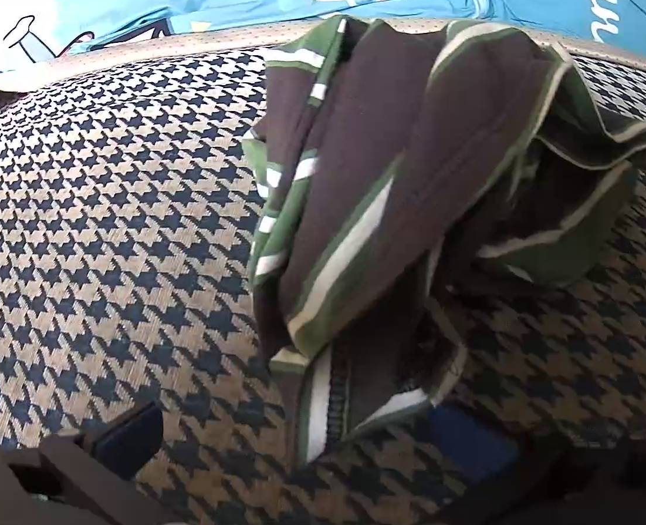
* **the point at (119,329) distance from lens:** 204 mm.
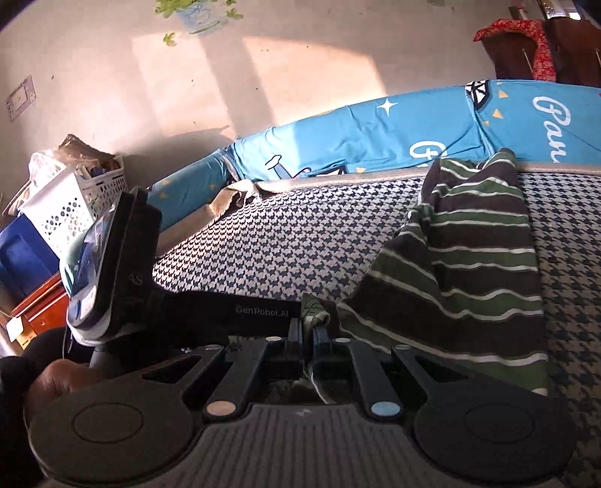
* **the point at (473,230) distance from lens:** 286 mm.
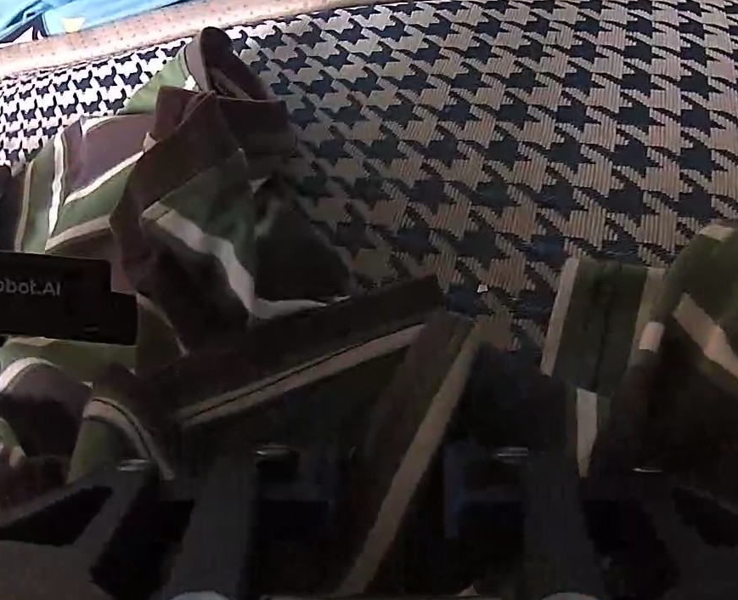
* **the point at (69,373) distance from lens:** 223 mm.
